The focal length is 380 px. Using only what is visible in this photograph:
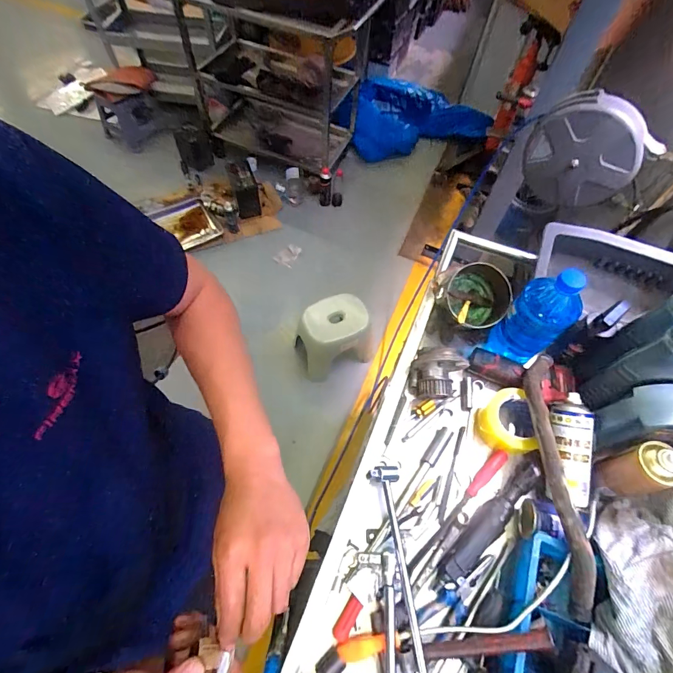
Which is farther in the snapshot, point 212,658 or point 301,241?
point 301,241

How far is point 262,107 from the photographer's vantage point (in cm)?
223.5

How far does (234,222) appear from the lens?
2.021 meters

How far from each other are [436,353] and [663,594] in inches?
17.49

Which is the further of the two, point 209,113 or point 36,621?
point 209,113

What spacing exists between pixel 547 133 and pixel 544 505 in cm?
97.7

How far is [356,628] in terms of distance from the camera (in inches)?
22.42

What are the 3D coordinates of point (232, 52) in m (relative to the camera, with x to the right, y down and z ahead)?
(-0.549, -1.505, 1.992)

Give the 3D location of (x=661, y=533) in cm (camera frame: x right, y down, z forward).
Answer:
(46.3, 28.1, 53.6)

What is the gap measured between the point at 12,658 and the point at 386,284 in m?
1.901

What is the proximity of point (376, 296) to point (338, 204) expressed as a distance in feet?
1.852

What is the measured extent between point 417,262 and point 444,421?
4.693ft

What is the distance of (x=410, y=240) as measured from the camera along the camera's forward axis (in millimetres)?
2077

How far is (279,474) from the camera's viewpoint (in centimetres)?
38.5

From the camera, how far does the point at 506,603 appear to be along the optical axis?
1.822 ft

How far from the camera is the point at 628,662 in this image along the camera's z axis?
0.487 m

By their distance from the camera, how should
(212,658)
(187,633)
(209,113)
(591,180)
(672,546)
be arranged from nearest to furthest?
(212,658) < (187,633) < (672,546) < (591,180) < (209,113)

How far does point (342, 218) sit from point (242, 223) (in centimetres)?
55.5

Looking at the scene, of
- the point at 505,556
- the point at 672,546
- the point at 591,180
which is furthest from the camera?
the point at 591,180

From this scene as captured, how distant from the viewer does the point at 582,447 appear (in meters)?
0.602

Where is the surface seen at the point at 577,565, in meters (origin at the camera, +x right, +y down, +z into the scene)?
(0.331, 0.314, 0.516)

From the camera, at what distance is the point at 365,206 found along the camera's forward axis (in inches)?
82.89

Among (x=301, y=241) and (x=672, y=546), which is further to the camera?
(x=301, y=241)
